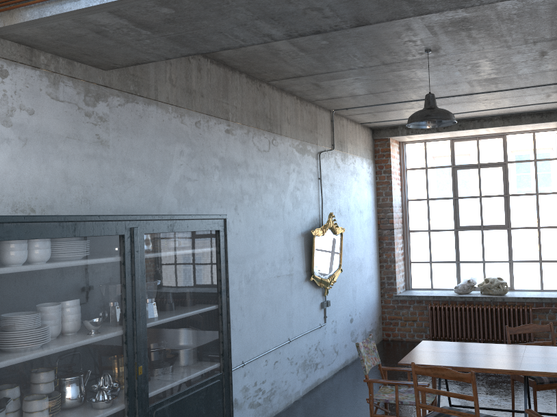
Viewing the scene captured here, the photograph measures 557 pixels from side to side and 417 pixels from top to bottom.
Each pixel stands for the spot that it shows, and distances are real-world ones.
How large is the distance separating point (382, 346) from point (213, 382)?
6.26m

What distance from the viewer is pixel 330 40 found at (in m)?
5.65

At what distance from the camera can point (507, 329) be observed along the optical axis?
21.7ft

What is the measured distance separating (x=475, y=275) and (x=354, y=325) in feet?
9.56

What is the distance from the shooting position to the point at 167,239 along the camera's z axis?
4.35 metres

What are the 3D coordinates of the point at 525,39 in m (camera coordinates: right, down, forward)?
(2.39, -1.64, 5.82)

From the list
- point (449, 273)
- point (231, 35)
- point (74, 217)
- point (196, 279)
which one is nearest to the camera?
point (74, 217)

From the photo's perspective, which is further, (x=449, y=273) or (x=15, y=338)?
(x=449, y=273)

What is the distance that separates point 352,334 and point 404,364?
4.15 metres

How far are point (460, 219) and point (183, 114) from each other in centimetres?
723

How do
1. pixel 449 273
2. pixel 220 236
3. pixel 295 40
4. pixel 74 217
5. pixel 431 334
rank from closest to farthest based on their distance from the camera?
1. pixel 74 217
2. pixel 220 236
3. pixel 295 40
4. pixel 431 334
5. pixel 449 273

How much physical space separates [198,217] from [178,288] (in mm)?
569

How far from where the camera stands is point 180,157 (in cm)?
552

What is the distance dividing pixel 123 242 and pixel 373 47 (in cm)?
331

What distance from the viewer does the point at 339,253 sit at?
9.03 meters

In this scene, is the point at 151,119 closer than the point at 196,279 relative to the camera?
No

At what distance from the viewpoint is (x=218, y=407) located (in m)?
4.83

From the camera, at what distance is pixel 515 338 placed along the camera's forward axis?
33.3ft

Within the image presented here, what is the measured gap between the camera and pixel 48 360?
10.9ft

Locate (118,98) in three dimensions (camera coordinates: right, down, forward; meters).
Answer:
(-1.26, -0.86, 4.79)

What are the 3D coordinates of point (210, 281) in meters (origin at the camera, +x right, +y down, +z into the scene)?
(-0.54, 0.58, 4.83)

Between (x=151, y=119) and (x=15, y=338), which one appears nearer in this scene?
(x=15, y=338)

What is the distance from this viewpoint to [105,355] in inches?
146
